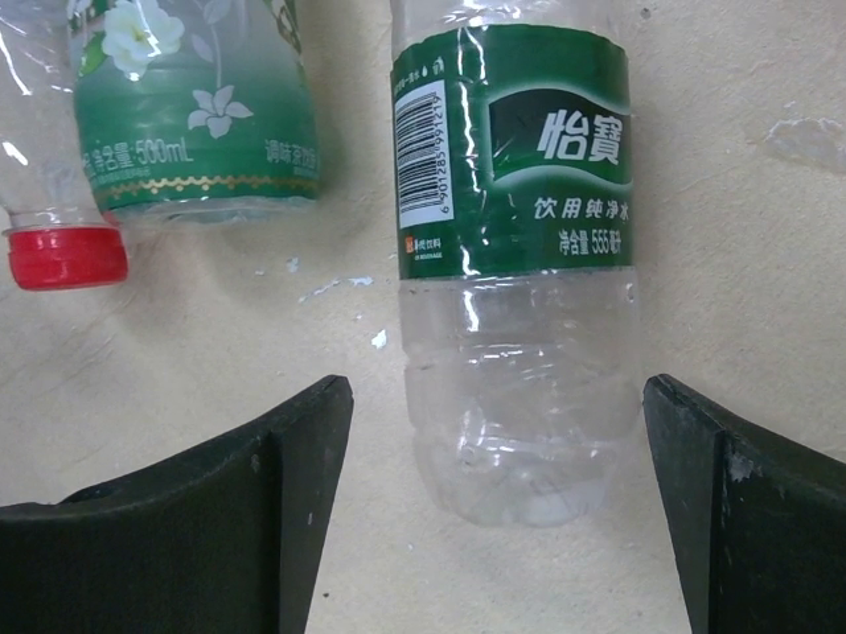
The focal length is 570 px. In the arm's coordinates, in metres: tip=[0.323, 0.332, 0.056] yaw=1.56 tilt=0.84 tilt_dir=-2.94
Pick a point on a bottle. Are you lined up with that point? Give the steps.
Bottle: pixel (509, 78)
Going straight down, the gripper lands at: (496, 385)
Offset right in the image ≈ 0.008 m
Offset up in the image ≈ 0.072 m
Image right, in the arm's axes = (cos(yaw), sin(yaw)) = (cos(1.56), sin(1.56)) = (0.011, 1.000)
Image up, in the arm's axes = (-sin(yaw), cos(yaw)) = (-1.000, 0.011)
Move = offset right × image right + offset up × image up = 0.008 × (0.011, 1.000) + 0.072 × (-1.000, 0.011) = (-0.072, 0.009) m
Goal = tip + move = (0.323, 0.332) + (-0.072, 0.009) = (0.251, 0.341) m
Distance to move = √((-0.072)² + 0.009²) = 0.073 m
Lined up (within 0.02 m)? 0.073 ≥ 0.02, so no
